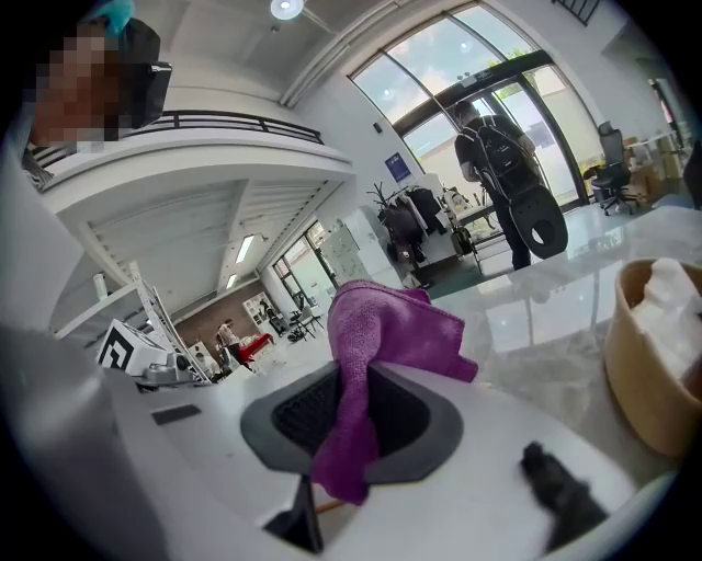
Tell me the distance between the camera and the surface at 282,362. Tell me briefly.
Somewhere near 344 cm.
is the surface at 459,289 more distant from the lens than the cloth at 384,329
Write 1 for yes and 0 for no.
1
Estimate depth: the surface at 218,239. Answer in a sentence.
It's about 267 cm away.
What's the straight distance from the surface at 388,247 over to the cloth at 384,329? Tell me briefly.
roughly 287 cm
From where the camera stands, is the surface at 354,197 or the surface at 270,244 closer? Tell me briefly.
Going with the surface at 354,197.
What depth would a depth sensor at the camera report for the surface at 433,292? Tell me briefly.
About 223 cm from the camera.
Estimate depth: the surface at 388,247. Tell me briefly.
About 285 cm from the camera.
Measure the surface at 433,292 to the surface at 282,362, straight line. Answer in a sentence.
I get 352 cm.
